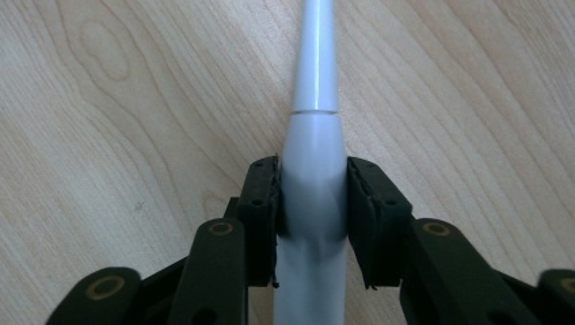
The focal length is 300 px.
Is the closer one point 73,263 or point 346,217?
point 346,217

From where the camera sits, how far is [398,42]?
0.11 metres

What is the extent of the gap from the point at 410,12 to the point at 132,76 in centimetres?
10.6

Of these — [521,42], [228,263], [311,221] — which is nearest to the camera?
[228,263]

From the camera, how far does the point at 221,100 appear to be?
4.37 inches

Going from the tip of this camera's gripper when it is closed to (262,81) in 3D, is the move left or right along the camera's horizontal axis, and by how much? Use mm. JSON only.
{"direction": "left", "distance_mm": 18}

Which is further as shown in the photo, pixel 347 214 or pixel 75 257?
pixel 75 257

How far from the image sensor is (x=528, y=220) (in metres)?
0.12

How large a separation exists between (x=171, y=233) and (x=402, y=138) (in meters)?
0.10

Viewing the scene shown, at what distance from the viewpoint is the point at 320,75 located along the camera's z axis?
0.272 ft

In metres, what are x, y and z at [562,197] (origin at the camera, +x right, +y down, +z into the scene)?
(0.108, 0.013, 0.114)

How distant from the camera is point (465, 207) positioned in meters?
0.12

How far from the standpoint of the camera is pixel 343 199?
91 mm

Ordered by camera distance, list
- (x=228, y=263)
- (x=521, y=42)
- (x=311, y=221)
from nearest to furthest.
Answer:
(x=228, y=263) → (x=311, y=221) → (x=521, y=42)

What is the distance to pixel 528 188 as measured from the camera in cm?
11.4

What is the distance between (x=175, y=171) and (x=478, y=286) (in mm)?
100

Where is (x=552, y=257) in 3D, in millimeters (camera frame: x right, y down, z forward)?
(107, 38, 117)

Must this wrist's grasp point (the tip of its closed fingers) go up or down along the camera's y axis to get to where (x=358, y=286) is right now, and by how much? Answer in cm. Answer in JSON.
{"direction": "down", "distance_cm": 4.1}

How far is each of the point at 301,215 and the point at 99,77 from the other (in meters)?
0.09

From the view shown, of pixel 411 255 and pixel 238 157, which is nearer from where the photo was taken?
pixel 411 255

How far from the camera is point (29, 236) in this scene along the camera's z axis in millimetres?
116

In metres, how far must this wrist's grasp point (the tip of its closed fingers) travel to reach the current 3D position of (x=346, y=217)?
0.02

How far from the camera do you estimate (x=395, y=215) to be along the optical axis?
72 mm

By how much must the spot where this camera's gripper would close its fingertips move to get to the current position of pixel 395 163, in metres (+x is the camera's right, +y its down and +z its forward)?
(0.033, -0.008, 0.001)

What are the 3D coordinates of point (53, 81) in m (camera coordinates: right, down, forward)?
(-0.088, -0.031, 0.110)

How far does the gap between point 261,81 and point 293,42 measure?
1.9 centimetres

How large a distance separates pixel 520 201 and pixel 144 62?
0.506 ft
